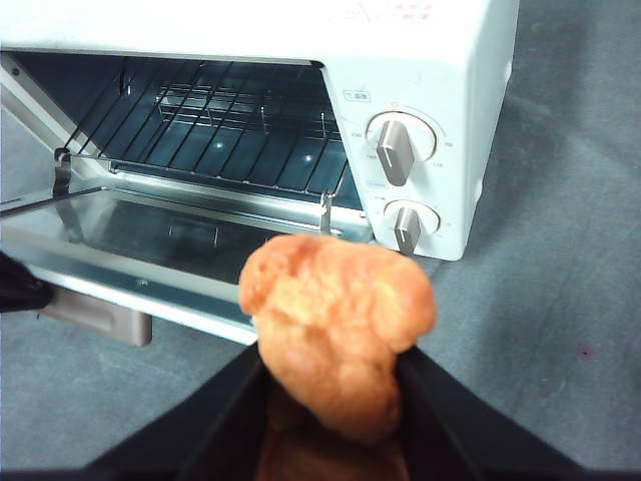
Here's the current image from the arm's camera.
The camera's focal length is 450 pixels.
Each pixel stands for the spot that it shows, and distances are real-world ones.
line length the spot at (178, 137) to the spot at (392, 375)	442 millimetres
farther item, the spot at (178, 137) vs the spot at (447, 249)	The spot at (178, 137)
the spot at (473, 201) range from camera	306 millimetres
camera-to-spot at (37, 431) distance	364 millimetres
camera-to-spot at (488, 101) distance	276 millimetres
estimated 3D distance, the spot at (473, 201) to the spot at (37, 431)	383 millimetres
